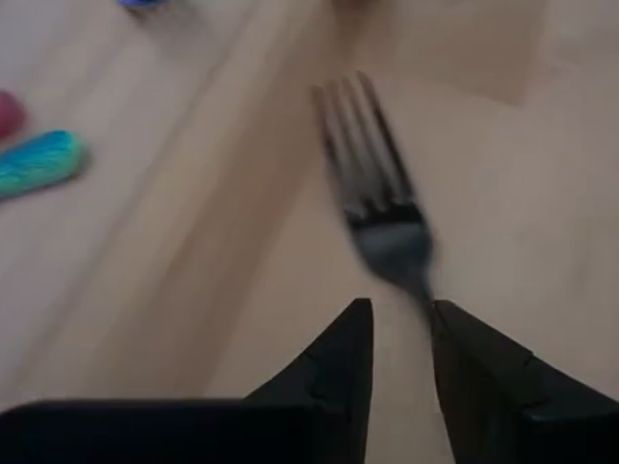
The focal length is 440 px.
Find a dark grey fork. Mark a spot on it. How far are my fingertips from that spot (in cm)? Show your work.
Where the fingertips would meet: pixel (412, 325), depth ≈ 11.0 cm
Dark grey fork: pixel (373, 189), depth ≈ 14.6 cm
Ahead = object depth − fingertip depth = 14.6 − 11.0 = 3.6 cm
Right of the fingertips ≈ -0.9 cm
Down from the fingertips ≈ -3.9 cm
Distance = √(ahead² + right² + down²) = √(3.6² + (-0.9)² + (-3.9)²) = 5.4 cm
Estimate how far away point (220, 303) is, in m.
0.133
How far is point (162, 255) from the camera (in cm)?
13.8
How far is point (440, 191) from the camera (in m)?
0.149
